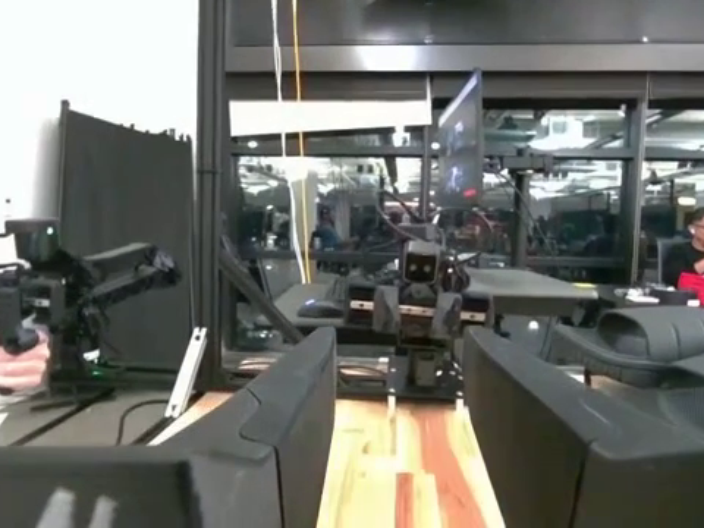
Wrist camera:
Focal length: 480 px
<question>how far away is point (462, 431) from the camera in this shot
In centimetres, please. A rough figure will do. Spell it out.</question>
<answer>sixty-five centimetres</answer>
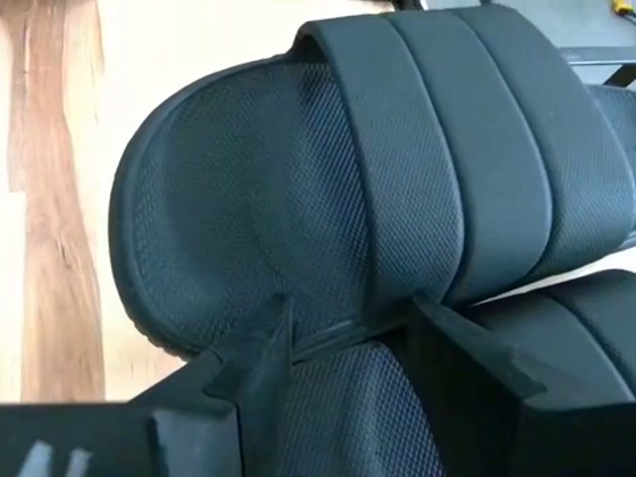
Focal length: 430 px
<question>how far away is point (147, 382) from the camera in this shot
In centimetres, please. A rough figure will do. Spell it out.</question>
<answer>twenty-four centimetres</answer>
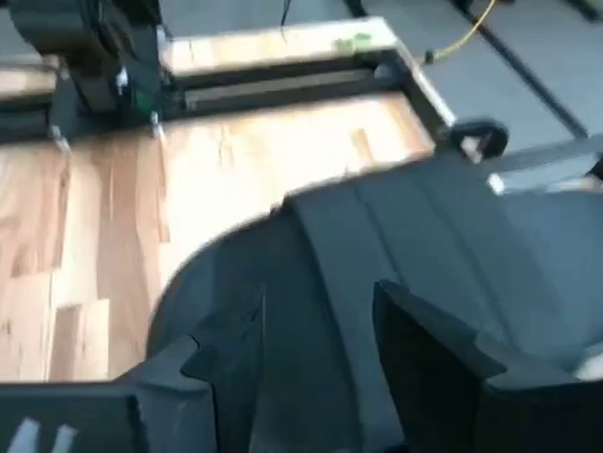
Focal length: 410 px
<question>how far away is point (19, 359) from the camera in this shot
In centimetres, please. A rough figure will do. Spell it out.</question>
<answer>thirty-one centimetres</answer>
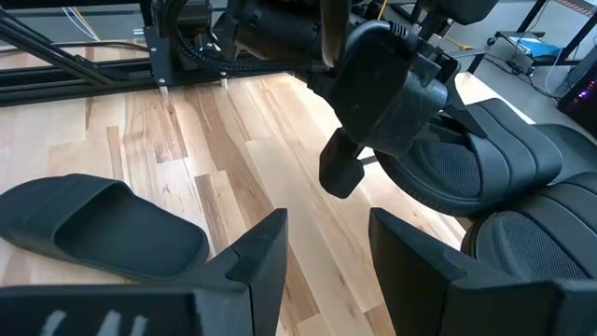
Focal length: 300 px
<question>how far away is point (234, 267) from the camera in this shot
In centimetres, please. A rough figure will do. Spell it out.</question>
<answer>six centimetres</answer>
